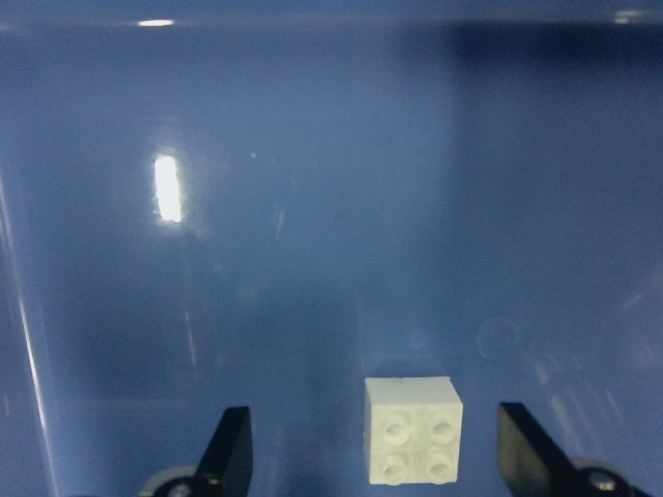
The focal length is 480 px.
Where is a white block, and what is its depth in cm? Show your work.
Location: (412, 413)
Endpoints: (365, 431), (460, 431)
Size in pixels = 460 - 365 = 95 px
Actual size ~ 3.3 cm
Distance from the camera = focal length * actual size / size in pixels = 480 * 3.3 / 95 = 16.7 cm
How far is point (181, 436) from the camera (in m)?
0.19
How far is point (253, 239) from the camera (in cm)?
16.8
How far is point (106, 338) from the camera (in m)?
0.17
